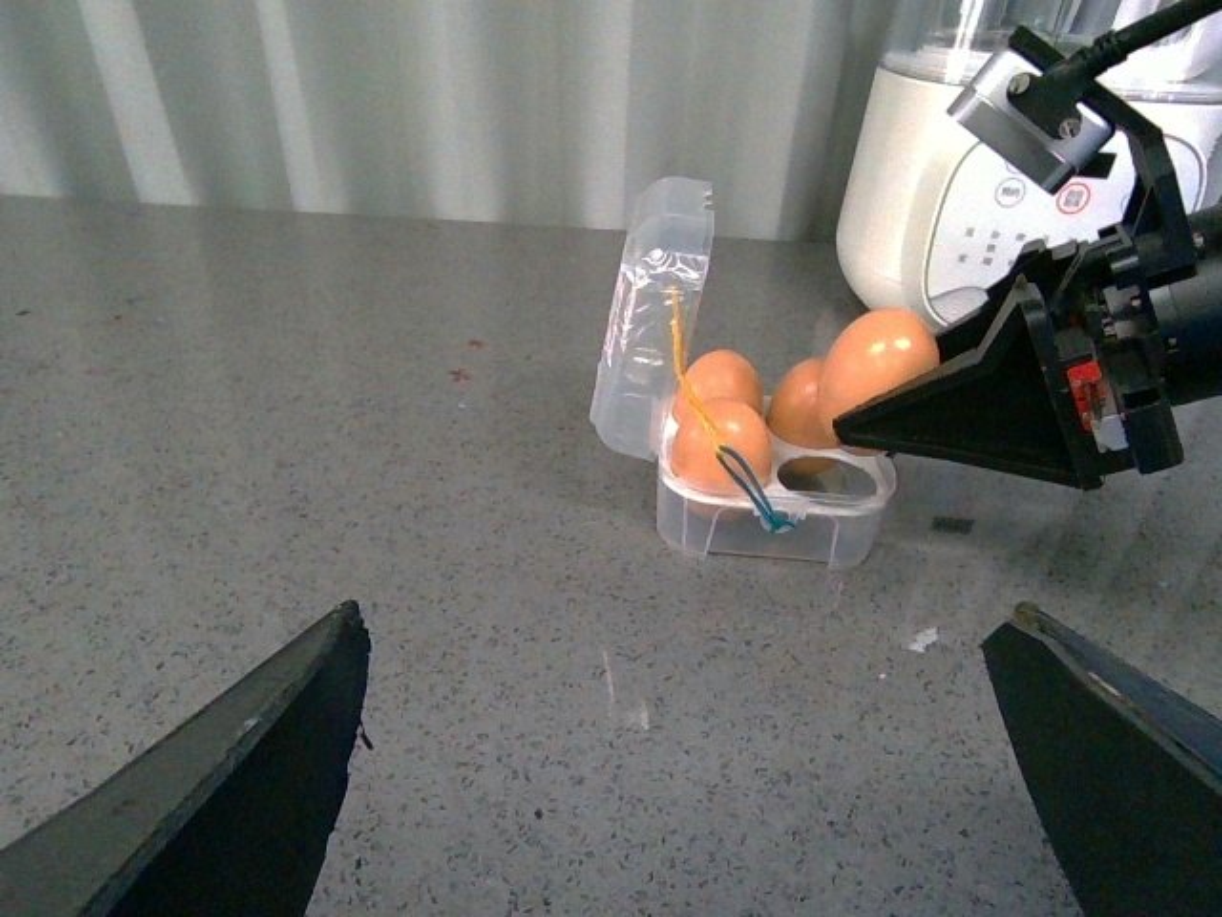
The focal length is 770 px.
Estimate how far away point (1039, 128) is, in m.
0.228
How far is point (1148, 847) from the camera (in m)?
0.076
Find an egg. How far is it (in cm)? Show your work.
Position in the image: (888, 348)
Opposite edges: (820, 397), (923, 323)
Size in the image = √((923 − 820)² + (397 − 323)²) = 127 px
True size ≈ 4.7 cm
Distance = focal length × true size ÷ size in the image = 770 × 4.7 ÷ 127 = 28.5 cm
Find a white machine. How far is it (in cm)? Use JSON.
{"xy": [940, 218], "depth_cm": 45.6}
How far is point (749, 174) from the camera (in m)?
0.712
